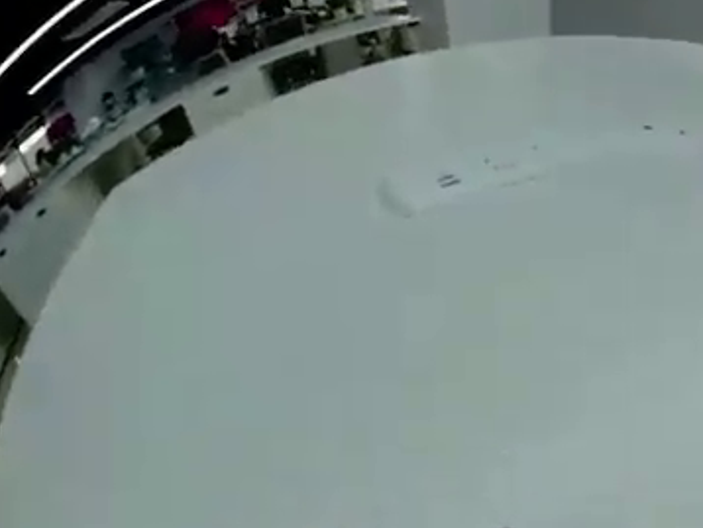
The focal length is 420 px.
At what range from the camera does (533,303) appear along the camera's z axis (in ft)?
0.580

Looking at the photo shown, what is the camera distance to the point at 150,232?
42.5cm

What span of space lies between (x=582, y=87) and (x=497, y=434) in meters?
0.450

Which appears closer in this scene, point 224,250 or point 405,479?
point 405,479

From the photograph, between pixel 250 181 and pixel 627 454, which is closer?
pixel 627 454

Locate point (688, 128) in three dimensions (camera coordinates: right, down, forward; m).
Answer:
(0.298, -0.157, 0.292)

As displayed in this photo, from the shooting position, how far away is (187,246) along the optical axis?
35.0cm

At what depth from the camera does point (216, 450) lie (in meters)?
0.173

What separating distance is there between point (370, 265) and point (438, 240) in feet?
0.136

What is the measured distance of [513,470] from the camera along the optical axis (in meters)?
0.121

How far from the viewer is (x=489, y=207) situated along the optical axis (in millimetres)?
248

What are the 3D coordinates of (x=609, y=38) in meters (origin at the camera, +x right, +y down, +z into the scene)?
(0.498, -0.550, 0.708)

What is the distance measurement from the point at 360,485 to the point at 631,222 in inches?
7.99

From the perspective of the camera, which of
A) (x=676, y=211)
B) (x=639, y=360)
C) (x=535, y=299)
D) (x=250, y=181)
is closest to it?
(x=639, y=360)

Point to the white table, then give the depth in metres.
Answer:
(499, 307), 0.182 metres

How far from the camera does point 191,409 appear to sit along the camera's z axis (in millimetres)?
199

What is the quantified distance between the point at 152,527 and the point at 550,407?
0.188 m

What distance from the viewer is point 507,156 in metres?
0.298
